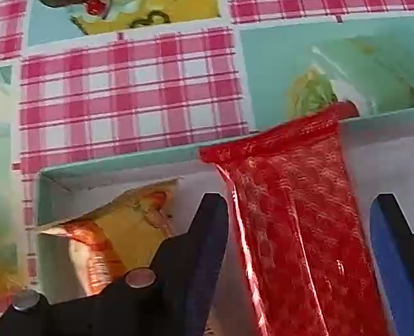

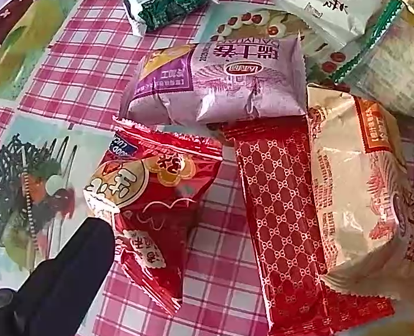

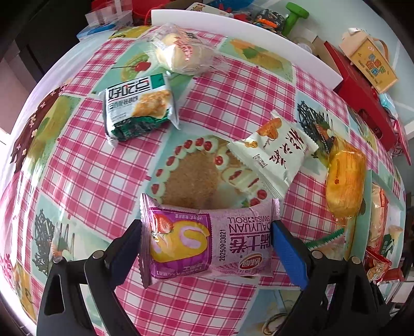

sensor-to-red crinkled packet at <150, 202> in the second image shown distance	14.5 centimeters.
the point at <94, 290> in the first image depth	14.0 centimeters.
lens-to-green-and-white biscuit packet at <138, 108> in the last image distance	10.9 centimeters.
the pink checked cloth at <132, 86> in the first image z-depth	20.0 centimeters.
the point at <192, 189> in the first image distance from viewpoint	18.2 centimeters.
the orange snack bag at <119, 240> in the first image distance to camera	14.6 centimeters.
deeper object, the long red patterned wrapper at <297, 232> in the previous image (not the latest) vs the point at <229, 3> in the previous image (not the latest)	The point at <229, 3> in the previous image (not the latest).
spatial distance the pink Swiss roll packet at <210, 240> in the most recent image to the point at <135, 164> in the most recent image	8.8 centimeters.
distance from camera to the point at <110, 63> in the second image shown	24.9 centimeters.
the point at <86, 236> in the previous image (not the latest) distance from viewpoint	9.6 centimeters.
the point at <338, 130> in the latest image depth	17.2 centimeters.
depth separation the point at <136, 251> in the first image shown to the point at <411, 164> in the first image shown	3.7 centimeters.
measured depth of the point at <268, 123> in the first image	19.5 centimeters.
